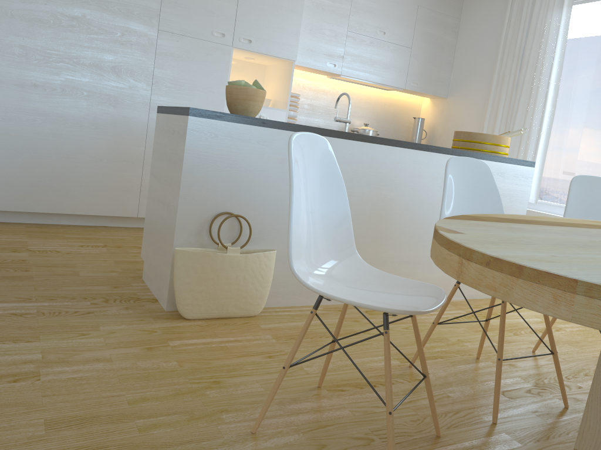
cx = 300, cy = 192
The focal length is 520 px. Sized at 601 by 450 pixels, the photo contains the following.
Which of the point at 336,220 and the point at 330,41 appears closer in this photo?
the point at 336,220

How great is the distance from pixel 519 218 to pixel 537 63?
357 cm

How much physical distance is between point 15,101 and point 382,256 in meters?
2.68

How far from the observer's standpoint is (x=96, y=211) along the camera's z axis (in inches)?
154

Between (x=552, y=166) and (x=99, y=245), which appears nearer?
(x=99, y=245)

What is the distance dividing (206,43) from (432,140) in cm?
287

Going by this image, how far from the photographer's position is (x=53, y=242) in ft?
11.0

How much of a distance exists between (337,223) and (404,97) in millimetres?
4429

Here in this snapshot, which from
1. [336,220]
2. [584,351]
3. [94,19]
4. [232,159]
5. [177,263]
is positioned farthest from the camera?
[94,19]

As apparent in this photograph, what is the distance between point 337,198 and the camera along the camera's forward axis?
1.75 metres

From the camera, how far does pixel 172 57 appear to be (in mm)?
4011

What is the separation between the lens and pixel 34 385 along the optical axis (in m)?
1.62

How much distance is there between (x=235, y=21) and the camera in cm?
421

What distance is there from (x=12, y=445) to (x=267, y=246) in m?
1.47

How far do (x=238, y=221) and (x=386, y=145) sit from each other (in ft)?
3.11

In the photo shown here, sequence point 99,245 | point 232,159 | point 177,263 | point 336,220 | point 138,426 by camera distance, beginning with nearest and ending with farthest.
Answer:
point 138,426
point 336,220
point 177,263
point 232,159
point 99,245

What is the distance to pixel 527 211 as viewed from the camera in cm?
465

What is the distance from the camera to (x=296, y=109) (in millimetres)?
4965

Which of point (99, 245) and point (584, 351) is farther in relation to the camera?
point (99, 245)

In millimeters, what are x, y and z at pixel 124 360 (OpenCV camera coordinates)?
(-634, 608, 1872)

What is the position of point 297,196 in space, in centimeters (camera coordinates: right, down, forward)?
(-1, 1, 153)

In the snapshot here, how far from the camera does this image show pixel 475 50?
5.39 meters

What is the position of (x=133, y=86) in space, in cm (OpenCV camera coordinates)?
(-126, -80, 391)
